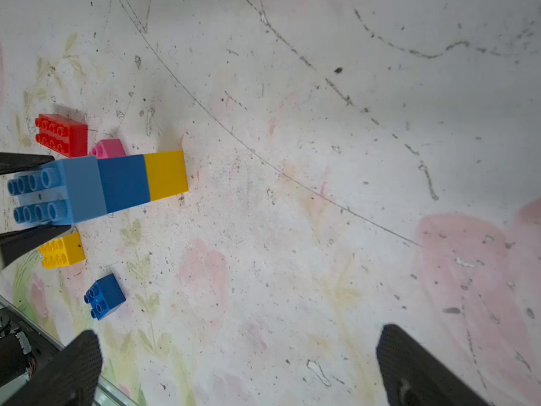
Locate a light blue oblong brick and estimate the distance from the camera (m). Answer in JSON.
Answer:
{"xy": [76, 188], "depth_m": 0.141}

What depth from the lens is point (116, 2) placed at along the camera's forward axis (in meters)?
0.224

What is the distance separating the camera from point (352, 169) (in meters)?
0.169

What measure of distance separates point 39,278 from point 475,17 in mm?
536

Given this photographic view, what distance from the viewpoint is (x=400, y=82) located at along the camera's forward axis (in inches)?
5.89

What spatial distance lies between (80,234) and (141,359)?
14.8 centimetres

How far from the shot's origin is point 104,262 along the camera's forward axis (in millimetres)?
306

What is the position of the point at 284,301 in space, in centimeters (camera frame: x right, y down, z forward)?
(0.8, 6.2, 20.8)

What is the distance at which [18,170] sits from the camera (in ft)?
0.458

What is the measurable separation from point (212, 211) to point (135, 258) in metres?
0.115

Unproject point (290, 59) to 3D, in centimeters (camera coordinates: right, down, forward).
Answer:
(1.1, -8.0, 17.1)

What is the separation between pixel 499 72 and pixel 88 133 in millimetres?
321

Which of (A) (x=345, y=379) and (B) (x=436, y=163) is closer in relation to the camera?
(B) (x=436, y=163)

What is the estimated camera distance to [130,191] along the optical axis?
181 millimetres

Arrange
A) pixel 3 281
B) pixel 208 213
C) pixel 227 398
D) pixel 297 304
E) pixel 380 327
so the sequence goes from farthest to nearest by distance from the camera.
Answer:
pixel 3 281, pixel 227 398, pixel 208 213, pixel 297 304, pixel 380 327

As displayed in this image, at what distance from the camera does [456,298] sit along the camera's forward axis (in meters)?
0.160

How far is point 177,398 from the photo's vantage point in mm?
289

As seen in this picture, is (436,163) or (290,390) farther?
(290,390)
